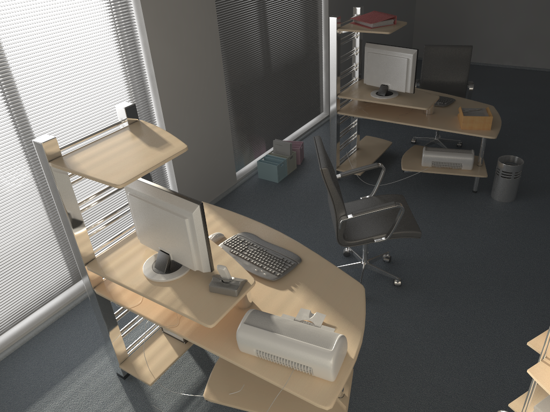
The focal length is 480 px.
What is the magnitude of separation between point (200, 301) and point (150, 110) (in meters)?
2.11

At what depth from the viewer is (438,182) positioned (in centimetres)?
465

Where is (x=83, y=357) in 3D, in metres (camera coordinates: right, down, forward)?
(-1.23, 0.97, 3.06)

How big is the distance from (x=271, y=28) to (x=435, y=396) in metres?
3.71

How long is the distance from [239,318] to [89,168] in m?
0.96

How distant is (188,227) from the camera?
2.10 metres

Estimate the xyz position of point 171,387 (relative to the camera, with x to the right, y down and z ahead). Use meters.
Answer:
(-0.62, 1.07, 2.82)

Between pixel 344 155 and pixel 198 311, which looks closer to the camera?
pixel 198 311

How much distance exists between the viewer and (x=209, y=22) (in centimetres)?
396

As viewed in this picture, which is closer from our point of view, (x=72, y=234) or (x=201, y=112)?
(x=72, y=234)

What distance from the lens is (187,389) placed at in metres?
2.79

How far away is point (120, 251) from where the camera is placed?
249 centimetres

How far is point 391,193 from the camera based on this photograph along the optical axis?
4.54 m

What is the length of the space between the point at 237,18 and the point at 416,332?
3112 millimetres

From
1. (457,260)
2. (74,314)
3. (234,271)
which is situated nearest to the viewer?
(234,271)

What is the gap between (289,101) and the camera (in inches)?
215

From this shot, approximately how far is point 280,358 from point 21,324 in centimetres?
220

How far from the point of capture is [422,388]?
106 inches

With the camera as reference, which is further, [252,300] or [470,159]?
[470,159]

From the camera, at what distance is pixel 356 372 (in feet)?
9.25

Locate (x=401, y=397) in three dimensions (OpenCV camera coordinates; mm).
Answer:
(706, 1069, 2660)

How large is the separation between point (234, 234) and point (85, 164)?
3.38ft

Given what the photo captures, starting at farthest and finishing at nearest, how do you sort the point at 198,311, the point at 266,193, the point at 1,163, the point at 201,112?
the point at 266,193
the point at 201,112
the point at 1,163
the point at 198,311
